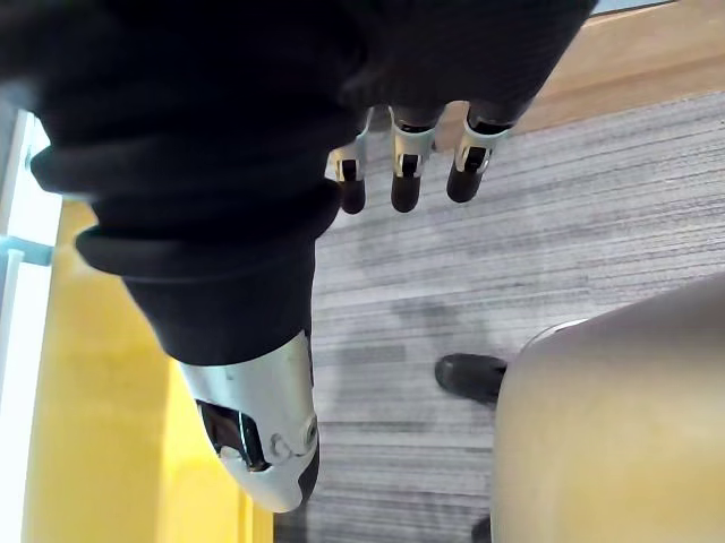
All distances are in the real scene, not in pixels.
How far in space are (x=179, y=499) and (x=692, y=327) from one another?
507 mm

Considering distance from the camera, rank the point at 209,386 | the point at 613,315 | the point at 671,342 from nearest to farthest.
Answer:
the point at 209,386 → the point at 671,342 → the point at 613,315

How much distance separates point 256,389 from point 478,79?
63mm

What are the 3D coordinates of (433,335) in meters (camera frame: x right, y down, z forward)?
(0.134, 0.085, 0.577)

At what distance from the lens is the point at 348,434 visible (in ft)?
1.925

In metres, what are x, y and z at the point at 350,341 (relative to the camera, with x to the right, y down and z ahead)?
(-0.006, 0.102, 0.622)

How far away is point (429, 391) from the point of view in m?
0.560

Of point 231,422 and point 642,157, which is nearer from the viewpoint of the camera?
point 231,422

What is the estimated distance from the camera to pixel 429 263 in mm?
604

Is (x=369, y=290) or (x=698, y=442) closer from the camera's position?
(x=698, y=442)

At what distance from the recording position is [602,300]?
50.8 centimetres

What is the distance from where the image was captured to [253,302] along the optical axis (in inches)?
2.07

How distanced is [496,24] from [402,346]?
1.862 feet

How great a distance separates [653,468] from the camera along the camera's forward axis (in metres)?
0.086

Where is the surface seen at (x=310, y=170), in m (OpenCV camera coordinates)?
(-0.006, -0.016, 0.049)

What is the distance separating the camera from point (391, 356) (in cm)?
59.3

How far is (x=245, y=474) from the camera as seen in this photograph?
73mm

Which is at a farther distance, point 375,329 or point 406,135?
point 375,329

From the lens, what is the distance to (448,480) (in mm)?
525

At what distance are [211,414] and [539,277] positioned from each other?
0.577m

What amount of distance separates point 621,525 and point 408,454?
1.642 feet

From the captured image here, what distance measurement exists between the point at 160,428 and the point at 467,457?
43.5cm

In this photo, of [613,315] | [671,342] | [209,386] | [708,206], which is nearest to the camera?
[209,386]
